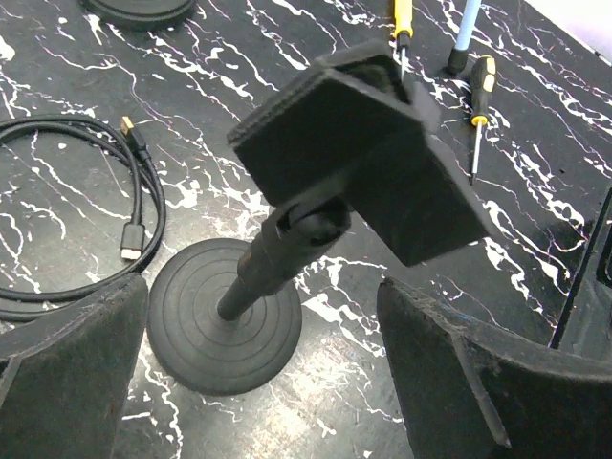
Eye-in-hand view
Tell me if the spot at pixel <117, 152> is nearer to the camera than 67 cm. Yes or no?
Yes

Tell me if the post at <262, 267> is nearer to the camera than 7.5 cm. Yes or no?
No

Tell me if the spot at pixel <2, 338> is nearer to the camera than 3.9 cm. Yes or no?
No

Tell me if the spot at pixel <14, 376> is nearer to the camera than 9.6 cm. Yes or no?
Yes

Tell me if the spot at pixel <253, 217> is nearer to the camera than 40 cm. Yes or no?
Yes

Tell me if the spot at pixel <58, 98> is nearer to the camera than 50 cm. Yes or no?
Yes

